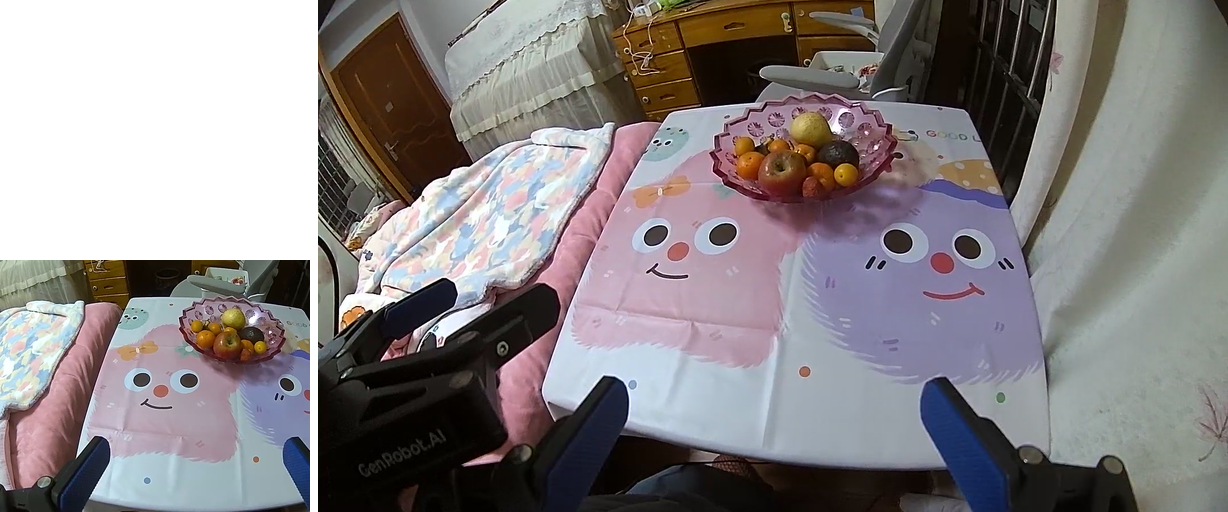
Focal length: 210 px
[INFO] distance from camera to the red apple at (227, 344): 42.3 cm.
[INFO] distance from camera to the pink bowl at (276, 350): 40.7 cm.
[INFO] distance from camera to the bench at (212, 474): 34.8 cm.
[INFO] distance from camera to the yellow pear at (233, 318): 49.0 cm.
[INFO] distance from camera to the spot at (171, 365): 51.0 cm.
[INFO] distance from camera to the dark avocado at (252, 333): 46.2 cm.
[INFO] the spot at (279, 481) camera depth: 31.2 cm.
